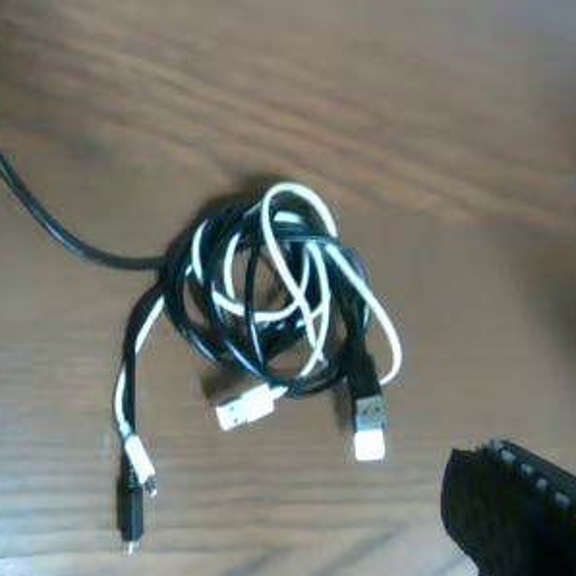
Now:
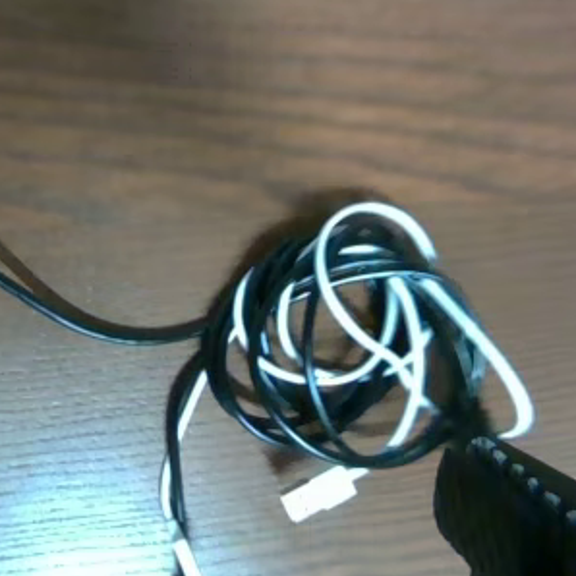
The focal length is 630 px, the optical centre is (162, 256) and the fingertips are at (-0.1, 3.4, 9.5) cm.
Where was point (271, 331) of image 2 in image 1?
[219, 272]
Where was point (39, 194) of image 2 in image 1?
[44, 125]
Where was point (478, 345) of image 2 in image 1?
[368, 303]
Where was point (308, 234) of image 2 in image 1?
[250, 201]
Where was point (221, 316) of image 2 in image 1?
[180, 254]
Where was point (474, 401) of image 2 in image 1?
[362, 347]
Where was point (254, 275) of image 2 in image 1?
[208, 225]
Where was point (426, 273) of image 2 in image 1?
[333, 243]
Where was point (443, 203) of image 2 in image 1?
[342, 202]
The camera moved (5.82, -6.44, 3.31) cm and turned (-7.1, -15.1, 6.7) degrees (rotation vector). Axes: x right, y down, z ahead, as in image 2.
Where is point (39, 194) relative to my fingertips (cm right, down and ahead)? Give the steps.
Same point in image 1: (44, 125)
Lens distortion: small
Without the rotation = (44, 125) rotated by (7.1, 15.1, -6.7) degrees = (191, 49)
Shift in x = 191 − 39 = 152 px
Pixels from centre = 191 − 162 = 29 px
Depth = (focal length × move right − pixels from centre × move ahead) ÷ shift = (630 × 5.82 − 29 × 3.31) ÷ 152 = (3666.6 − 95.99) ÷ 152 = 3570.61 ÷ 152 = 23.5 cm
Right of the camera = (x − centre x) × depth ÷ focal length = (39 − 162) × 23.5 ÷ 630 = -4.6 cm
Down from the camera = (y − centre y) × depth ÷ focal length = (194 − 256) × 23.5 ÷ 630 = -2.3 cm
From the fingertips = (right, down, depth) − fingertips = (-4.6, -2.3, 23.5) − (-0.1, 3.4, 9.5) = (-4.5, -5.7, 14.0) cm
Would the fingertips close on that exact spot? no
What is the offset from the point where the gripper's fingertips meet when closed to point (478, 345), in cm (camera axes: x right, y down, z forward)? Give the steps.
Same point in image 1: (368, 303)
Lens distortion: small
Without the rotation = (368, 303) rotated by (7.1, 15.1, -6.7) degrees = (574, 187)
Shift in y = 187 − 345 = -158 px
Pixels from centre = 187 − 256 = -69 px
Depth = (focal length × move down − pixels from centre × move ahead) ÷ shift = (630 × (-6.44) − (-69) × 3.31) ÷ (-158) = (-4057.2 − (-228.39)) ÷ (-158) = -3828.81 ÷ (-158) = 24.2 cm
Right of the camera = (x − centre x) × depth ÷ focal length = (478 − 162) × 24.2 ÷ 630 = 12.1 cm
Down from the camera = (y − centre y) × depth ÷ focal length = (345 − 256) × 24.2 ÷ 630 = 3.4 cm
From the fingertips = (right, down, depth) − fingertips = (12.1, 3.4, 24.2) − (-0.1, 3.4, 9.5) = (12.2, 0.0, 14.7) cm
Would the fingertips close on that exact spot? no
